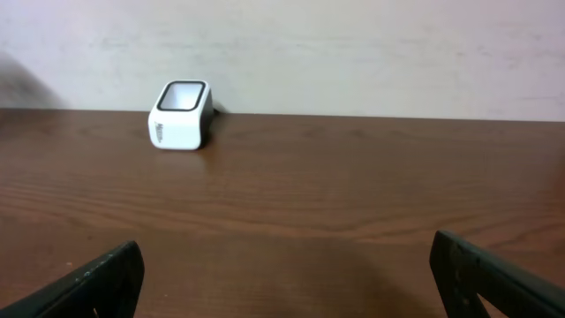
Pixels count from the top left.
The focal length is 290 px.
* **estimated depth of pixel (152, 193):** 389mm
* **pixel (146, 211) depth value:** 357mm
* **pixel (207, 42) depth value:** 552mm
* **pixel (227, 74) vs pixel (262, 227) farther:** Pixel (227, 74)
* **lens-to-pixel (131, 61) distance:** 585mm
* **sensor-to-pixel (519, 235) distance:** 316mm
